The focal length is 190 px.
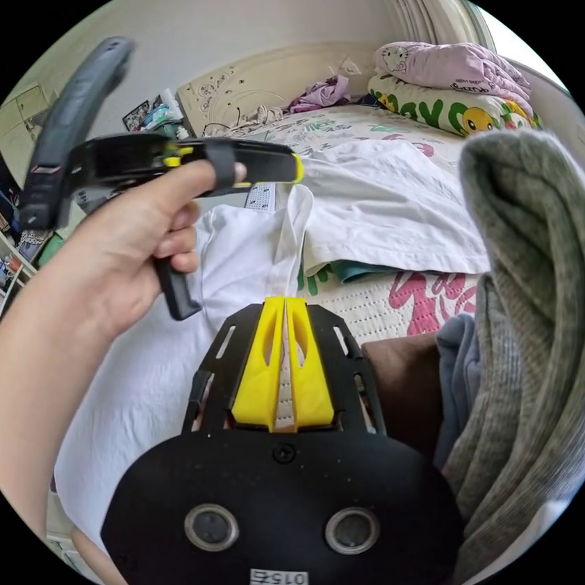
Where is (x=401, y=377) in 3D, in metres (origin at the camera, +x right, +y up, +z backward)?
(0.065, -0.049, -0.099)

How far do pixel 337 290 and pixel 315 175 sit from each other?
0.191 meters

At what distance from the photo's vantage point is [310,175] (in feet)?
0.892

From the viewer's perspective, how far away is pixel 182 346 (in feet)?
0.611

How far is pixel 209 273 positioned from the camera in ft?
0.787

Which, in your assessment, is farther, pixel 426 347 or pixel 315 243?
pixel 315 243

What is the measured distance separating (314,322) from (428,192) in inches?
9.72

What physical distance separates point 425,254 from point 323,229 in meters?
0.104

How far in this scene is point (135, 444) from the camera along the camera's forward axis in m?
0.125

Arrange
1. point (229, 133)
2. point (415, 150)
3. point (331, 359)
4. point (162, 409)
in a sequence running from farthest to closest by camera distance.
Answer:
point (229, 133) → point (415, 150) → point (162, 409) → point (331, 359)

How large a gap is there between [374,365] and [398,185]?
235 millimetres

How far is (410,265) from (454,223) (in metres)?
0.087

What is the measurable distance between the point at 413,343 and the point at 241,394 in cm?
10.7

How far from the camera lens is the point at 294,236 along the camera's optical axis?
0.666ft

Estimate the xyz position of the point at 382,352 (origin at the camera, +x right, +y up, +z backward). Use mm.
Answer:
(57, -37, -112)

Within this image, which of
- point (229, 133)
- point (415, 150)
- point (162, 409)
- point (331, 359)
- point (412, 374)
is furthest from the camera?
point (229, 133)

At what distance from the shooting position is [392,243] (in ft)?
0.565

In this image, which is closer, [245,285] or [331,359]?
[331,359]

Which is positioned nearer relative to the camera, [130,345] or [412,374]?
[412,374]

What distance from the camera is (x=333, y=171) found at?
248 millimetres

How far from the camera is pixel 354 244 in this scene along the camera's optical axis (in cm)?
16.9

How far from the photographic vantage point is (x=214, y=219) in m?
0.323

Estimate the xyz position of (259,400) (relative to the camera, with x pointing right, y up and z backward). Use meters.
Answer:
(-0.011, -0.037, -0.061)
